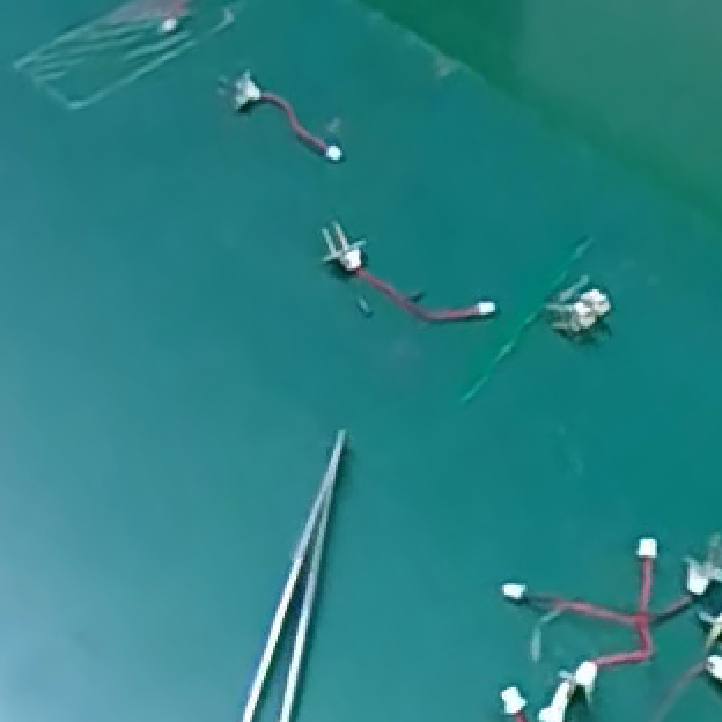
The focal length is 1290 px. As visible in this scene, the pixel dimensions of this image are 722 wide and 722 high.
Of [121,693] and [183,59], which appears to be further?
[183,59]

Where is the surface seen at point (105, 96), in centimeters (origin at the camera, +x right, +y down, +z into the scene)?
(-10.5, -10.9, 52.1)

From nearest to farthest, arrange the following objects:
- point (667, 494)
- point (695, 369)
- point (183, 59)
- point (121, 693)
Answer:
point (121, 693) → point (667, 494) → point (695, 369) → point (183, 59)

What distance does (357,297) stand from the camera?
430mm

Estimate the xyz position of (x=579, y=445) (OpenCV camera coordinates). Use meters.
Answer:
(0.064, 0.024, 0.389)

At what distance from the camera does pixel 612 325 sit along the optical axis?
42.2 centimetres

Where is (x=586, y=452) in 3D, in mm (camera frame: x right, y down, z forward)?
(66, 26, 386)

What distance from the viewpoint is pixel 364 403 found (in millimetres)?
397

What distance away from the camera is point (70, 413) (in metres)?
0.408

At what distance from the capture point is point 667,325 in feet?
1.387

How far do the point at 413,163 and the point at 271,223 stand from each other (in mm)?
59

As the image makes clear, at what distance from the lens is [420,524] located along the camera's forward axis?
36.6 cm

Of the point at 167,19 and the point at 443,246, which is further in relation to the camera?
the point at 167,19

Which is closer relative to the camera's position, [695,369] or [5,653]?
[5,653]

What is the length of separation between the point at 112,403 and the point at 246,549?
0.081 meters

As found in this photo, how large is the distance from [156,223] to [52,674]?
0.193 meters

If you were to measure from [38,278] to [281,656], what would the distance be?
192 mm

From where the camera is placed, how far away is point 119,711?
32.7 centimetres

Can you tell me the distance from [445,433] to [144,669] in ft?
0.373

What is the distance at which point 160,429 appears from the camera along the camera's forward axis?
1.302 ft

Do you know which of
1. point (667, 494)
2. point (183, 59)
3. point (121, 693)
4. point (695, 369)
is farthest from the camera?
point (183, 59)

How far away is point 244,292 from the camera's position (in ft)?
1.444

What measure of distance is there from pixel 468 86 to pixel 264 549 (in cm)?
23.9
